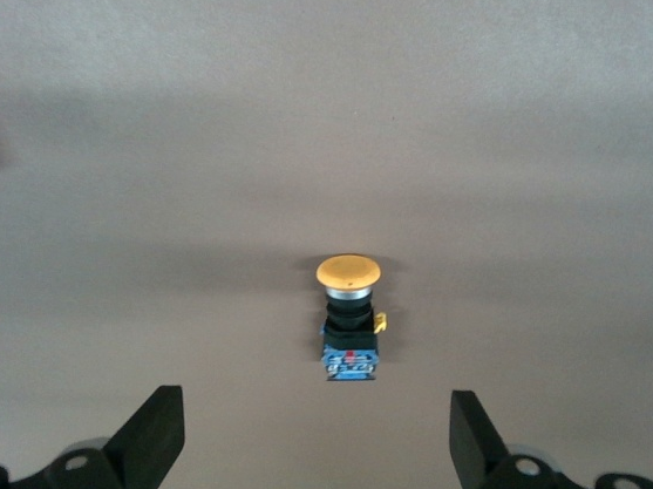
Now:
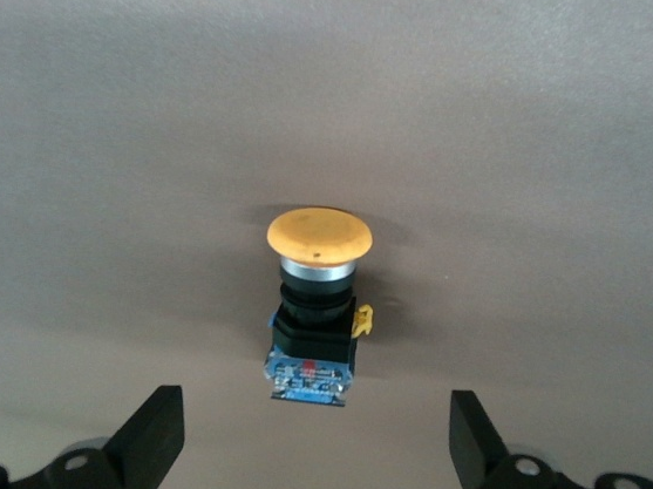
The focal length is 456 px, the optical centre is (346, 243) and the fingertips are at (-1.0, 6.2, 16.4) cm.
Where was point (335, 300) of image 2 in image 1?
[362, 311]
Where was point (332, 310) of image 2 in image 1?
[360, 317]
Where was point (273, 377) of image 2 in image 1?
[328, 365]
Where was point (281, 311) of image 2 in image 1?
[328, 321]
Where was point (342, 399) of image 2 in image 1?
[373, 374]
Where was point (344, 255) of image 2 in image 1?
[366, 282]
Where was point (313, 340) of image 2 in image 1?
[351, 337]
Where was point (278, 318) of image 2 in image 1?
[327, 326]
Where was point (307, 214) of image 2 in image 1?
[338, 259]
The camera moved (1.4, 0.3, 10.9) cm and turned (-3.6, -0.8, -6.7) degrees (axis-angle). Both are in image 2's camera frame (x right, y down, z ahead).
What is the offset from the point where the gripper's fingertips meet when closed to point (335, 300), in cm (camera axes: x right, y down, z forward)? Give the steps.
Same point in image 1: (362, 311)
Lens distortion: small
Corrected for the turn = (362, 311) rotated by (3.6, 0.8, 6.7) degrees = (362, 284)
Parallax in x = 362 − 335 = 27 px
Pixels from centre = 362 − 346 = 16 px
Depth = (focal length × move right − pixels from centre × move ahead) / parallax = (456 × 1.4 − 16 × 10.9) / 27 = (638.4 − 174.4) / 27 = 464 / 27 = 17.2 cm
Right of the camera = (x − centre x) × depth / focal length = (335 − 346) × 17.2 / 456 = -0.4 cm
Down from the camera = (y − centre y) × depth / focal length = (300 − 243) × 17.2 / 456 = 2.1 cm
From the fingertips = (right, down, depth) − fingertips = (-0.4, 2.1, 17.2) − (-1.0, 6.2, 16.4) = (0.6, -4.1, 0.8) cm
Between the fingers? no
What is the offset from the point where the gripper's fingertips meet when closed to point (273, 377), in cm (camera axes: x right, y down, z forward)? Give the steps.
Same point in image 1: (328, 365)
Lens distortion: small
Corrected for the turn = (328, 365) rotated by (3.6, 0.8, 6.7) degrees = (322, 332)
Parallax in x = 322 − 273 = 49 px
Pixels from centre = 322 − 346 = -24 px
Depth = (focal length × move right − pixels from centre × move ahead) / parallax = (456 × 1.4 − (-24) × 10.9) / 49 = (638.4 − (-261.6)) / 49 = 900 / 49 = 18.4 cm
Right of the camera = (x − centre x) × depth / focal length = (273 − 346) × 18.4 / 456 = -2.9 cm
Down from the camera = (y − centre y) × depth / focal length = (377 − 243) × 18.4 / 456 = 5.4 cm
From the fingertips = (right, down, depth) − fingertips = (-2.9, 5.4, 18.4) − (-1.0, 6.2, 16.4) = (-1.9, -0.8, 2.0) cm
Between the fingers? no
